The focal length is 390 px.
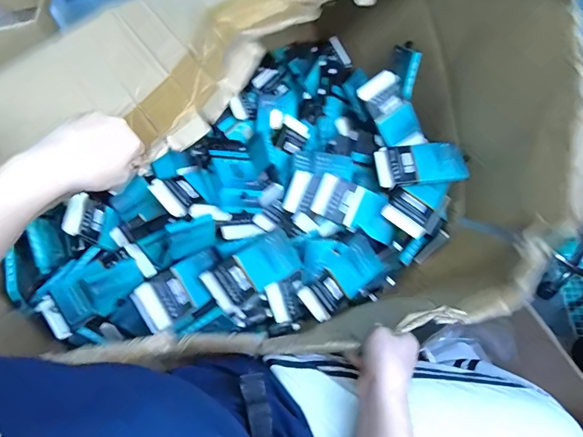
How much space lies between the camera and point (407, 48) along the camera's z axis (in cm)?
73.0

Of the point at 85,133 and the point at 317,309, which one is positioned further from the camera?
the point at 317,309

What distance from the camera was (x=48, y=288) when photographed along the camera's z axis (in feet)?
2.13

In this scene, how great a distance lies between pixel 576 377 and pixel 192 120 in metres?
0.66

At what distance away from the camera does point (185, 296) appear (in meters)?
0.63

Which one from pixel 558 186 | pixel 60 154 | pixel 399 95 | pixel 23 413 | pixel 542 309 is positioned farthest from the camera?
pixel 542 309

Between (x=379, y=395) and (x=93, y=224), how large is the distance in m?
0.55

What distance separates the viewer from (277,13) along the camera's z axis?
451 mm

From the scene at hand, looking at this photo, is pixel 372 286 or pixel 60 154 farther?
pixel 372 286

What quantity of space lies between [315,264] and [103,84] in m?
0.46

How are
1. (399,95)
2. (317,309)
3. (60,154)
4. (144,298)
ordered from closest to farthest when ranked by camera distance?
(60,154), (144,298), (317,309), (399,95)

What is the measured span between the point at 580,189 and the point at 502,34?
11.45 inches

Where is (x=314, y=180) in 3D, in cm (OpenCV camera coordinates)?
(4.1, -6.8, 69.7)

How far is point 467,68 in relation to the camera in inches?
27.34

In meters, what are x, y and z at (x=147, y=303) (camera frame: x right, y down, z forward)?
(-0.219, 0.130, 0.595)

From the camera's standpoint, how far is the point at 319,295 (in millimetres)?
652

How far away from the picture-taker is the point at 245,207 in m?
0.68

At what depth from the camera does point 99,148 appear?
0.39m

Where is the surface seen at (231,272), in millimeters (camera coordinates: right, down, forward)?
(-96, 87, 628)

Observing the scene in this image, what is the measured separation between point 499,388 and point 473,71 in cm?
51.7

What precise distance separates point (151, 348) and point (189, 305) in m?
0.21

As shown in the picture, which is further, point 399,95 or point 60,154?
point 399,95

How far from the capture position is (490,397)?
0.46 m
